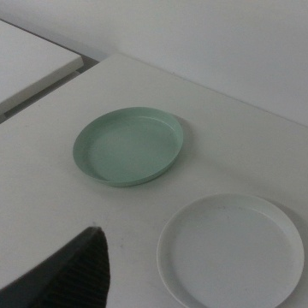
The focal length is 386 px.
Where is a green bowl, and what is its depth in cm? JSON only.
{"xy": [128, 145], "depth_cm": 66.4}
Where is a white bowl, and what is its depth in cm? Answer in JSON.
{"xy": [231, 252], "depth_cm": 51.8}
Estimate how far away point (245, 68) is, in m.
0.693
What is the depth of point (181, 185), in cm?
60.5
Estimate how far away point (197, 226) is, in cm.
54.6
